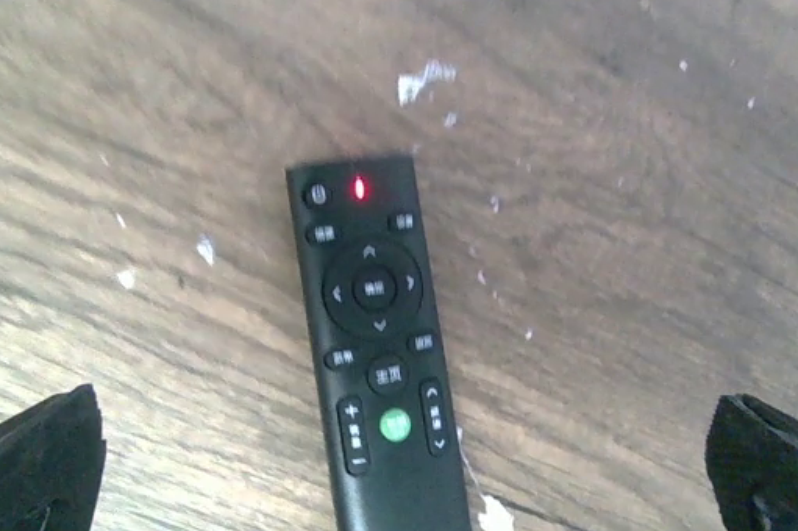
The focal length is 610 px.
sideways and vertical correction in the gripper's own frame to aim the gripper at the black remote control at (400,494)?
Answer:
The alignment correction needed for the black remote control at (400,494) in gripper coordinates is 0.005 m to the left and 0.076 m down.
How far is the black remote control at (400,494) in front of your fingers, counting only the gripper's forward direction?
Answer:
The black remote control at (400,494) is 0.052 m ahead.
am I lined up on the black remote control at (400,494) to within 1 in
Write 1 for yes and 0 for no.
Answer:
0
